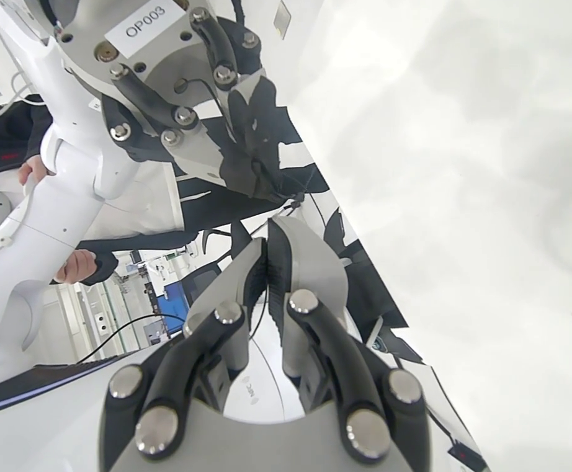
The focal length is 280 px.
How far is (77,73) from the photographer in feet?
0.388

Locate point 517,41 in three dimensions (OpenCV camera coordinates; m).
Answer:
(0.194, -0.164, 0.250)

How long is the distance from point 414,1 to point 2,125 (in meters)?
0.915

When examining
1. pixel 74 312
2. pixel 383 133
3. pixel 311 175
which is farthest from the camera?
pixel 74 312

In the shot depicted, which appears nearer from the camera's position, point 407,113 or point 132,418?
point 132,418

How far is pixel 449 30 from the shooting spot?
11.25 inches

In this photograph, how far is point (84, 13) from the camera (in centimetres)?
12.2

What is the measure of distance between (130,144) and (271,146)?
65 mm

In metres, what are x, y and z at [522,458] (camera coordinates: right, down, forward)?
(0.285, 0.271, 0.361)

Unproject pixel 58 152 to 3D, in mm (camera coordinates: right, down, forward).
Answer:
(-313, -114, 354)

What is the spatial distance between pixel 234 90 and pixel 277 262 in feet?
0.234

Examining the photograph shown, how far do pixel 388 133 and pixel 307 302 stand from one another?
34.9cm

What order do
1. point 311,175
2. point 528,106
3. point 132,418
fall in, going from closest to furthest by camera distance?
point 132,418 → point 528,106 → point 311,175

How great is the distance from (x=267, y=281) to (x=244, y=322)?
36 millimetres

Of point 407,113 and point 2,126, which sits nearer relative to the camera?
point 407,113

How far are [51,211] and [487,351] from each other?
0.604 metres

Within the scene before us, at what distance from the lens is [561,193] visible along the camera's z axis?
0.258 meters

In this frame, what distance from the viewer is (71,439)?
27.7cm

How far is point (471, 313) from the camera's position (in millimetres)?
358

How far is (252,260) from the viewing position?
0.109 metres

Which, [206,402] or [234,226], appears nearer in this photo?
[206,402]

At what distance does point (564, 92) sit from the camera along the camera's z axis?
0.779 feet

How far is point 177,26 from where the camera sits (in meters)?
0.123
